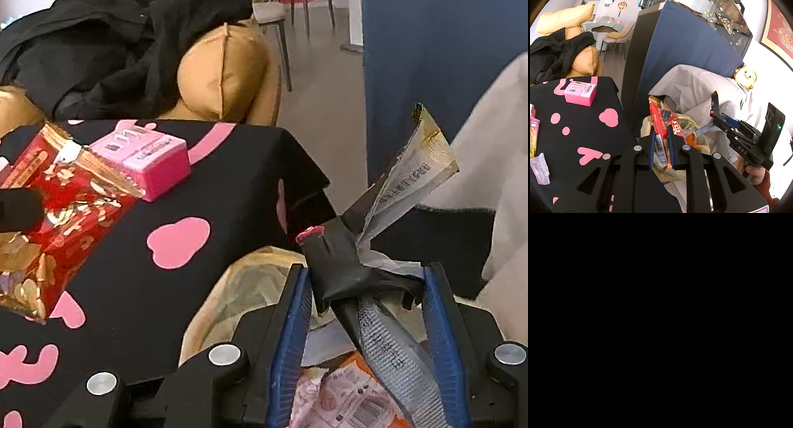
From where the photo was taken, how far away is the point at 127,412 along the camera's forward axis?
0.244 feet

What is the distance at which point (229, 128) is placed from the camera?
600mm

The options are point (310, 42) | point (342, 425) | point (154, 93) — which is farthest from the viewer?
point (310, 42)

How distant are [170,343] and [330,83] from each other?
2200 mm

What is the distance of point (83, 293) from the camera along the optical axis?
0.357 m

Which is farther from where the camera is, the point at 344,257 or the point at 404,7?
the point at 404,7

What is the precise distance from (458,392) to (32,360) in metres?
0.340

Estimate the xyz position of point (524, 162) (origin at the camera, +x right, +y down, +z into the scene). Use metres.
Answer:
(0.195, -0.036, 0.268)

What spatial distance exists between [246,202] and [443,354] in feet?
1.233

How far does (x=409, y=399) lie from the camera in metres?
0.095

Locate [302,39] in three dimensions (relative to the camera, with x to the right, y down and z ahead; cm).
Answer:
(28.1, -145.3, 325.6)

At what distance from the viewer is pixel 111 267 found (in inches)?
15.06

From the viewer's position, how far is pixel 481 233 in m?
0.466

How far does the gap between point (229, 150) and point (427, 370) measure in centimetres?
47.5

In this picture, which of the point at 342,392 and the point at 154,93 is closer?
the point at 342,392

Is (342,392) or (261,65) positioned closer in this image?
(342,392)

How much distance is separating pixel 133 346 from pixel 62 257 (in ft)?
0.539

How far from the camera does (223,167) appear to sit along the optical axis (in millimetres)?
511

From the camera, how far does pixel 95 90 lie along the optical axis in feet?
2.270

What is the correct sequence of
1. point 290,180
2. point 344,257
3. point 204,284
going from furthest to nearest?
1. point 290,180
2. point 204,284
3. point 344,257

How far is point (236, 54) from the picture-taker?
0.629 metres

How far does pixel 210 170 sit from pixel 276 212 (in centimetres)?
9.5

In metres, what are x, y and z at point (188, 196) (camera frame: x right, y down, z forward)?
(-0.086, -0.018, 0.465)
